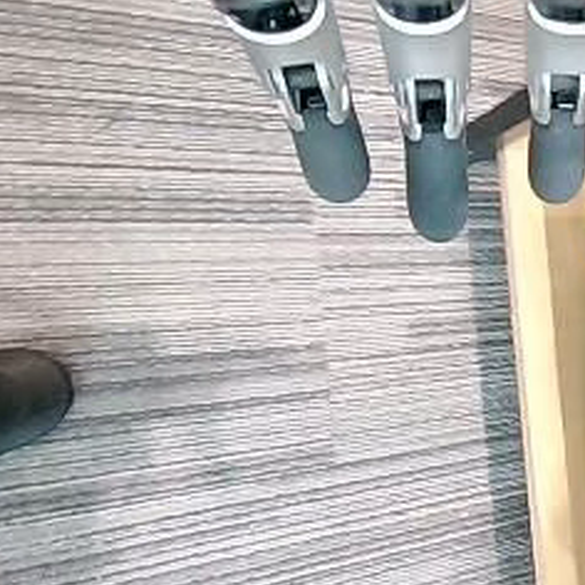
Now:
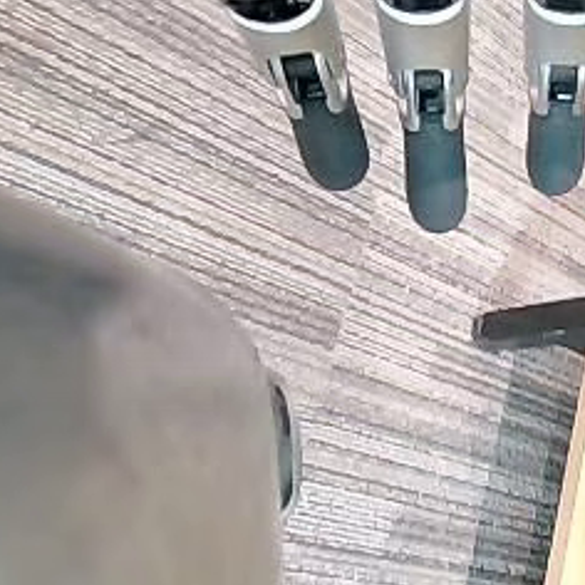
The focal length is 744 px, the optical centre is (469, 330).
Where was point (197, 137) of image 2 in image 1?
[148, 107]
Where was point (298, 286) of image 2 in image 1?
[264, 186]
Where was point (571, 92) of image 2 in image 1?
on the gripper
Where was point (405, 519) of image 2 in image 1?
[407, 322]
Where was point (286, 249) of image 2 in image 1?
[245, 162]
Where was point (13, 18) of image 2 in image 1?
out of view
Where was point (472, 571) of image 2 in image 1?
[472, 343]
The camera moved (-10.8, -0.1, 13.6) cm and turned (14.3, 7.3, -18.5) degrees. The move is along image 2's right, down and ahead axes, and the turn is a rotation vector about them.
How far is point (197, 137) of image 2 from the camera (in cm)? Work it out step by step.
In image 1: (148, 107)
Lens distortion: small
Without the rotation = (148, 107) rotated by (-14.3, -7.3, 18.5) degrees = (113, 185)
Disparity in x = 113 - 197 = -84 px
Pixels from centre = 113 - 469 = -356 px
Depth = (focal length * move right - pixels from centre * move ahead) / disparity = (744 * (-10.8) - (-356) * 13.6) / (-84) = (-8035.2 - (-4841.6)) / (-84) = -3193.6 / (-84) = 38.0 cm
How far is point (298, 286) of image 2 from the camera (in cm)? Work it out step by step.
In image 1: (264, 186)
Lens distortion: small
Without the rotation = (264, 186) rotated by (-14.3, -7.3, 18.5) degrees = (195, 295)
Disparity in x = 195 - 298 = -103 px
Pixels from centre = 195 - 469 = -274 px
Depth = (focal length * move right - pixels from centre * move ahead) / disparity = (744 * (-10.8) - (-274) * 13.6) / (-103) = (-8035.2 - (-3726.4)) / (-103) = -4308.8 / (-103) = 41.8 cm
